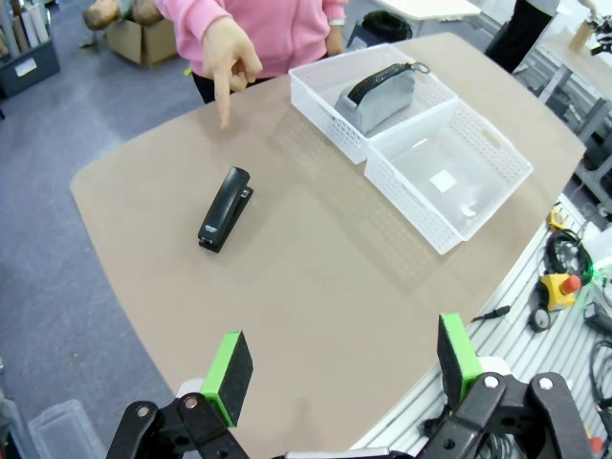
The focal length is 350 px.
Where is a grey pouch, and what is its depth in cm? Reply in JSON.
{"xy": [366, 104], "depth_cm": 59.3}
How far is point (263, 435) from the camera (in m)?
0.371
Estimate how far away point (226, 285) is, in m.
0.460
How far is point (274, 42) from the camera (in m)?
0.746
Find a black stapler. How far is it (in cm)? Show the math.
Position in the image: (232, 196)
Opposite edges: (205, 247), (246, 171)
Size in the image = sqrt((246 - 205)^2 + (247 - 171)^2) = 86 px
Real size: about 12.1 cm
Depth = focal length * real size / size in the image = 350 * 12.1 / 86 = 49.2 cm
